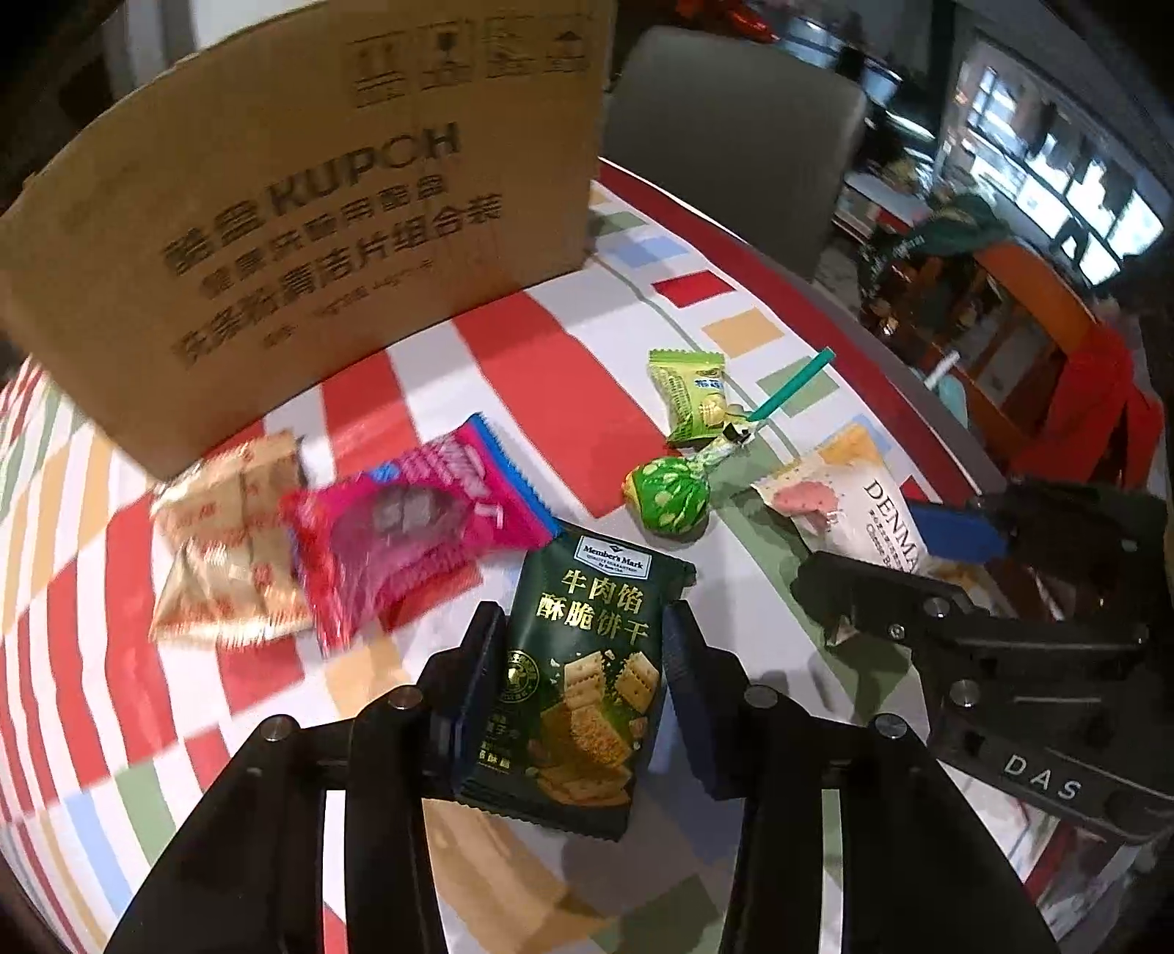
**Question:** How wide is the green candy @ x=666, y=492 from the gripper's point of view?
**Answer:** roughly 0.8 inches

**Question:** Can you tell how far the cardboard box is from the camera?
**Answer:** roughly 3.9 inches

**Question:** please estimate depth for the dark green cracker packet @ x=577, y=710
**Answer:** roughly 4.0 inches

